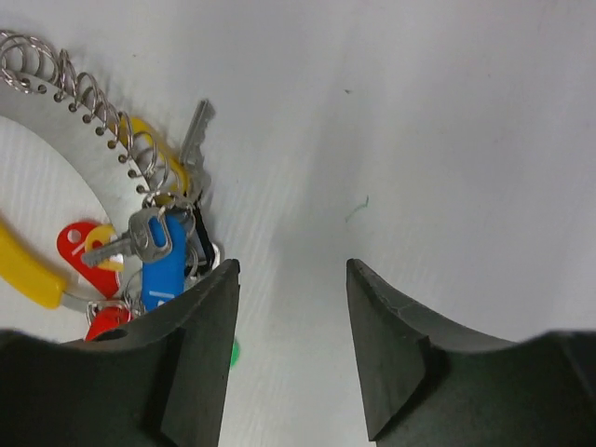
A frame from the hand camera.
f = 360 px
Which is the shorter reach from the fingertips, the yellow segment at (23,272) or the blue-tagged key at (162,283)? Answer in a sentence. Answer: The blue-tagged key is the nearer one.
